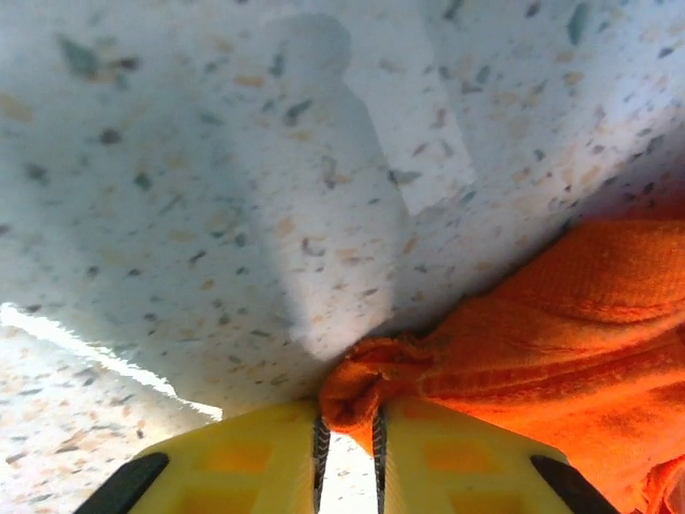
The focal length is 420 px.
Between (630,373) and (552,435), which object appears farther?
(552,435)

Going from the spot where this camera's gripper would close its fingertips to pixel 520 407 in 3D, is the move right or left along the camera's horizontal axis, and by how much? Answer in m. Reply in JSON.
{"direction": "right", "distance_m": 0.034}

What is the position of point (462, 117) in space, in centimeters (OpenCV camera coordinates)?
(1.5, -1.7, 5.1)

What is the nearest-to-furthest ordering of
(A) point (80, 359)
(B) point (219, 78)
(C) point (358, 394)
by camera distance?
(B) point (219, 78), (A) point (80, 359), (C) point (358, 394)

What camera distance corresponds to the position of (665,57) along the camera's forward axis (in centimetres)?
5.4

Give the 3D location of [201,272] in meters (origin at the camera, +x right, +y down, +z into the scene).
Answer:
(-0.019, 0.002, 0.057)

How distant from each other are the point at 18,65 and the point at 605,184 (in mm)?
78

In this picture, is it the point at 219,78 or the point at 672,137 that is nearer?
the point at 219,78

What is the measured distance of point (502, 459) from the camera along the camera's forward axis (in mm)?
62

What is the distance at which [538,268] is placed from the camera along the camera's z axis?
7.3 cm

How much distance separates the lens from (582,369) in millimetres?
81

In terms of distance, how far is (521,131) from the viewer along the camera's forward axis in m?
0.06

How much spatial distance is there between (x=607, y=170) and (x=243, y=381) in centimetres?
7.1

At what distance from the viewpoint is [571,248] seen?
0.07 m

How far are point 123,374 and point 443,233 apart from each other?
55 millimetres

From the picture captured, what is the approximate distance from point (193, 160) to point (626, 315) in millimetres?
71

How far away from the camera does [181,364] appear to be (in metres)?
0.07

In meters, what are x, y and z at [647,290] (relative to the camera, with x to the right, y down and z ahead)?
(0.049, 0.006, 0.067)

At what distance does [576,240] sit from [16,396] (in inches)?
3.67

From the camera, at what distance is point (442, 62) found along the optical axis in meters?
0.05

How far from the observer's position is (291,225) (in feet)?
0.18

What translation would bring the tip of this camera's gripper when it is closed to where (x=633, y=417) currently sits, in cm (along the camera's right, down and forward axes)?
(7.0, 0.5, 0.9)

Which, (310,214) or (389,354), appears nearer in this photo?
(310,214)

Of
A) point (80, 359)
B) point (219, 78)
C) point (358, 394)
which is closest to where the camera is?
point (219, 78)

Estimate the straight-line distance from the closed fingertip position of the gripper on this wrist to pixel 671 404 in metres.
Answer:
0.08

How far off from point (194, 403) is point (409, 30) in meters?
0.07
